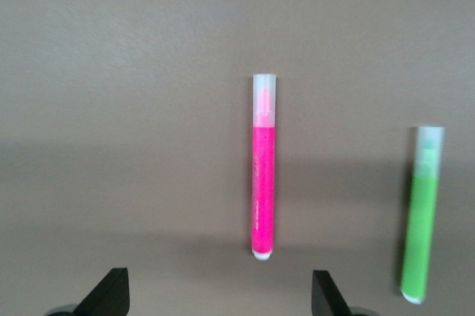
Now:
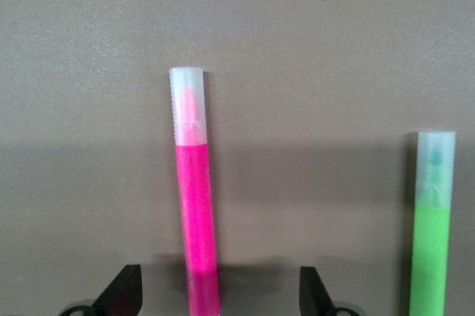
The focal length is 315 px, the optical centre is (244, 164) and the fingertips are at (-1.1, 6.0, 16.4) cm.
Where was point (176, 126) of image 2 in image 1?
[255, 115]
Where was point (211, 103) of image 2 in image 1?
[279, 103]
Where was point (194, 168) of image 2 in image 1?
[266, 144]
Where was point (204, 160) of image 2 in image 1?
[272, 139]
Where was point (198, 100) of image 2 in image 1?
[272, 97]
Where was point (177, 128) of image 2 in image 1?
[256, 116]
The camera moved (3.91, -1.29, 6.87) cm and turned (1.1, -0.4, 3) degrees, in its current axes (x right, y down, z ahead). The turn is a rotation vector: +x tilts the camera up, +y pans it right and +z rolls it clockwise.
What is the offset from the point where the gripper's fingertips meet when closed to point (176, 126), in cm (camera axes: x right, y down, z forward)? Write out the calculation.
Match in image 1: (255, 115)
Lens distortion: small
With the camera's turn undone = (255, 115) rotated by (-1.1, 0.4, -3) degrees = (255, 121)
Disparity in x = 255 - 176 = 79 px
Pixels from centre = 255 - 244 = 11 px
Depth = (focal length × move right - pixels from centre × move ahead) / disparity = (315 × 3.91 - 11 × 6.87) / 79 = (1231.65 - 75.57) / 79 = 1156.08 / 79 = 14.6 cm
Right of the camera = (x - centre x) × depth / focal length = (176 - 244) × 14.6 / 315 = -3.2 cm
Down from the camera = (y - centre y) × depth / focal length = (126 - 164) × 14.6 / 315 = -1.8 cm
From the fingertips = (right, down, depth) - fingertips = (-3.2, -1.8, 14.6) - (-1.1, 6.0, 16.4) = (-2.1, -7.8, -1.8) cm
If I closed now, would that point be between the fingertips? no
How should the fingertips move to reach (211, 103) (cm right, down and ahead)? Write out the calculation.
Match in image 1: (279, 103)
Lens distortion: small
With the camera's turn undone = (279, 103) rotated by (-1.1, 0.4, -3) degrees = (278, 107)
Disparity in x = 278 - 211 = 67 px
Pixels from centre = 278 - 244 = 34 px
Depth = (focal length × move right - pixels from centre × move ahead) / disparity = (315 × 3.91 - 34 × 6.87) / 67 = (1231.65 - 233.58) / 67 = 998.07 / 67 = 14.9 cm
Right of the camera = (x - centre x) × depth / focal length = (211 - 244) × 14.9 / 315 = -1.6 cm
Down from the camera = (y - centre y) × depth / focal length = (103 - 164) × 14.9 / 315 = -2.9 cm
From the fingertips = (right, down, depth) - fingertips = (-1.6, -2.9, 14.9) - (-1.1, 6.0, 16.4) = (-0.5, -8.9, -1.5) cm
If I closed now, would that point be between the fingertips? no
